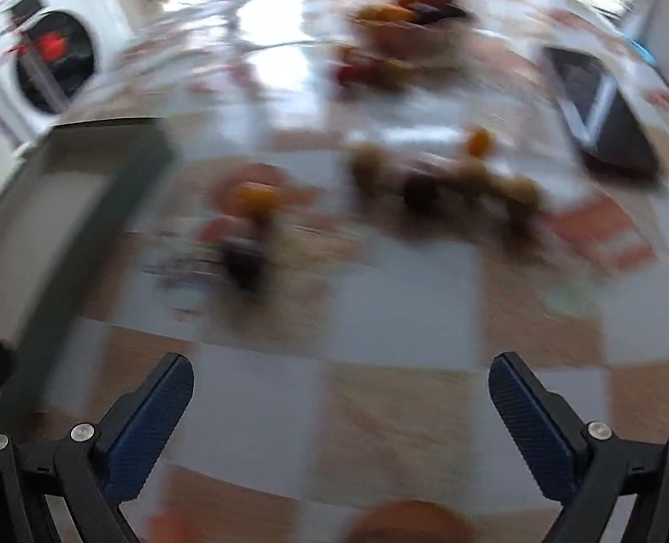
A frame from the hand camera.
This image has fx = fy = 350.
Question: Determine whether the grey box located at (62,203) is positioned farther from the camera than the dark phone-like slab located at (607,117). Yes or no?
Answer: Yes

Question: depth of point (71,375)
Answer: 6.4 inches, roughly.

Question: Is point (118,293) nearer than 5 inches to the camera or not? Yes or no?
Answer: No

Question: Camera-to-point (207,414) range?
Answer: It's roughly 5.7 inches from the lens.

Question: Could you check which is nearer to the camera, point (169,72) or point (251,480)?
Answer: Should be point (251,480).

Question: What's the camera's distance to point (443,182)?
Answer: Point (443,182) sits about 6.5 inches away.

Question: distance from the dark phone-like slab located at (607,117) to point (443,182)?
Answer: Close to 6.5 inches.

